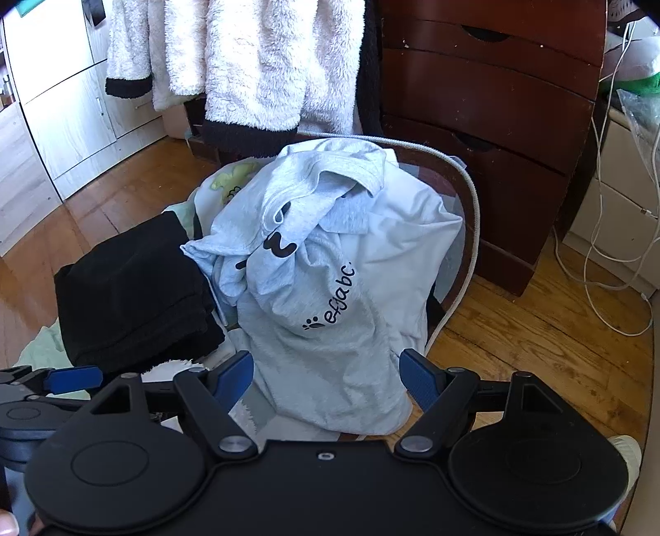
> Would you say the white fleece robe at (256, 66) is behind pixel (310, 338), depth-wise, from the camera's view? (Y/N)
N
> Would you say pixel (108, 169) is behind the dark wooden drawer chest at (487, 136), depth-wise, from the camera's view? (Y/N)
Y
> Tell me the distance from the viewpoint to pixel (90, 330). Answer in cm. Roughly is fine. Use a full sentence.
The camera sees pixel (90, 330) at a depth of 35 centimetres.
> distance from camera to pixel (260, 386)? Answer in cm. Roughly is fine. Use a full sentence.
Pixel (260, 386) sits 44 centimetres from the camera.
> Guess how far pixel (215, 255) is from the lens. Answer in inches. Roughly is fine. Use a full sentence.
The camera is separated from pixel (215, 255) by 18 inches.
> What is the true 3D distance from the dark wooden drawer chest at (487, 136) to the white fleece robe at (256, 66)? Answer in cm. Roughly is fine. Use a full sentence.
The distance from the dark wooden drawer chest at (487, 136) to the white fleece robe at (256, 66) is 36 centimetres.
